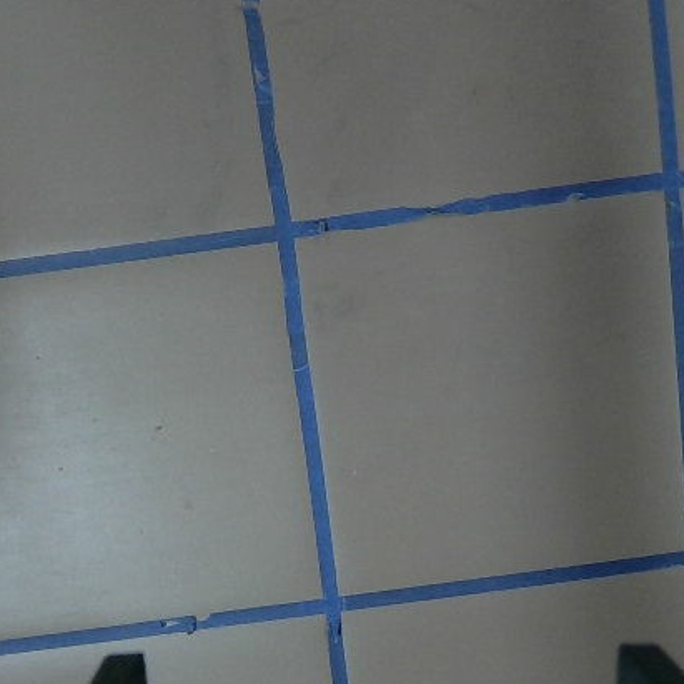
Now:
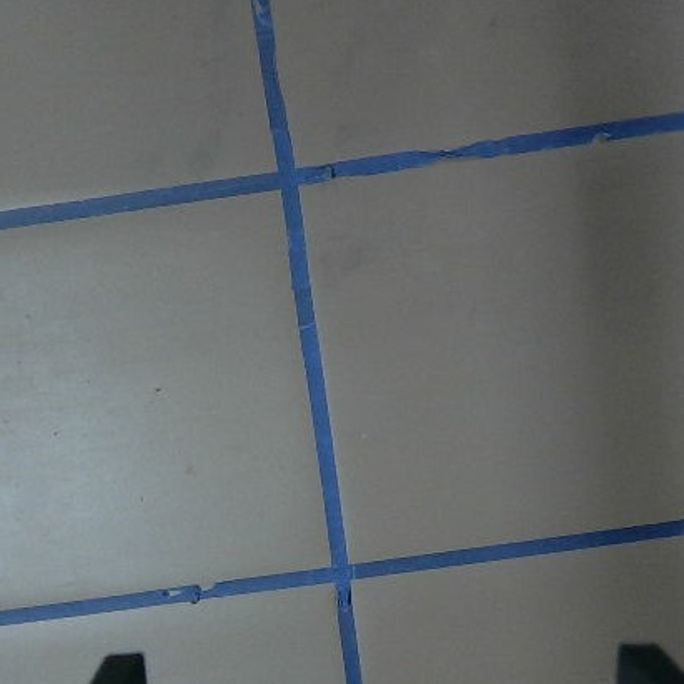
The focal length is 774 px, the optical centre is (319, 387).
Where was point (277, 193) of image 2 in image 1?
[274, 245]
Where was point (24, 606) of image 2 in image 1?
[26, 636]
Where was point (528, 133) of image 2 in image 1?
[507, 192]
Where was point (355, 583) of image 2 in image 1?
[345, 614]
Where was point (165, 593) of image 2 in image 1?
[163, 623]
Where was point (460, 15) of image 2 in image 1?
[444, 85]
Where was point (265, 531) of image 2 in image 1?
[259, 564]
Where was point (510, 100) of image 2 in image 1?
[490, 162]
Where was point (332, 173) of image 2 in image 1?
[325, 227]
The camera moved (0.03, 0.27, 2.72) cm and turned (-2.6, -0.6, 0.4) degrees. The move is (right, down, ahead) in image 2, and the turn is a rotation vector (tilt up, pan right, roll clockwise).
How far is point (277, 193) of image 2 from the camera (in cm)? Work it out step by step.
Same point in image 1: (274, 245)
Lens distortion: small
Corrected for the turn = (274, 245) rotated by (2.6, 0.6, -0.4) degrees = (281, 209)
Disparity in y = 209 - 193 = 16 px
Pixels from centre = 209 - 387 = -178 px
Depth = (focal length * move down - pixels from centre * move ahead) / disparity = (774 * 0.27 - (-178) * 2.72) / 16 = (208.98 - (-484.16)) / 16 = 693.14 / 16 = 43.3 cm
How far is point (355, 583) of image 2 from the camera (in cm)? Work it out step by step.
Same point in image 1: (345, 614)
Lens distortion: small
Corrected for the turn = (345, 614) rotated by (2.6, 0.6, -0.4) degrees = (354, 576)
Disparity in y = 576 - 583 = -7 px, too small to triangulate
Depth by eye: about 48.7 cm
